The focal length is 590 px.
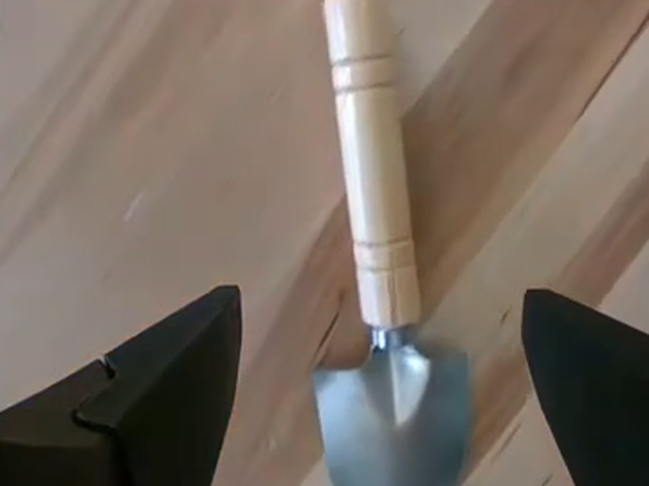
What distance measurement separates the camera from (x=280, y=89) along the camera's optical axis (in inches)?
6.63

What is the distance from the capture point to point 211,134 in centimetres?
16.8

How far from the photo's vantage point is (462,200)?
0.179 meters

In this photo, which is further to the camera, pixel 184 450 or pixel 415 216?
pixel 415 216

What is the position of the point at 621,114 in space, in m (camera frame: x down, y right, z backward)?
(-0.041, 0.093, -0.181)

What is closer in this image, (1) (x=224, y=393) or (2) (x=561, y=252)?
(1) (x=224, y=393)

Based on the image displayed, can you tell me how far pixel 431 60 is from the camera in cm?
17.2

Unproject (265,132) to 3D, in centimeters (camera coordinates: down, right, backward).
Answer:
(-3.2, -1.7, -17.0)

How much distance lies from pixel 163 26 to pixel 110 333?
0.090m

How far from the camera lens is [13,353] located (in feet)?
0.560

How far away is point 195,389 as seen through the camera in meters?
0.081

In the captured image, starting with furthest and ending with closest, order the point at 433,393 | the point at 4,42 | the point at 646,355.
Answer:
the point at 433,393, the point at 4,42, the point at 646,355

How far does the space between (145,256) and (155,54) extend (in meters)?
0.058

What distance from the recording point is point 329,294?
0.586 ft

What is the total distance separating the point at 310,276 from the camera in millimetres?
177

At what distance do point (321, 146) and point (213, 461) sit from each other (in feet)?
0.338

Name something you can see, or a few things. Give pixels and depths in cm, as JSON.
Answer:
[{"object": "trowel", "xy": [377, 251], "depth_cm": 16.3}]

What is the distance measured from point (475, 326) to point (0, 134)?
0.496ft
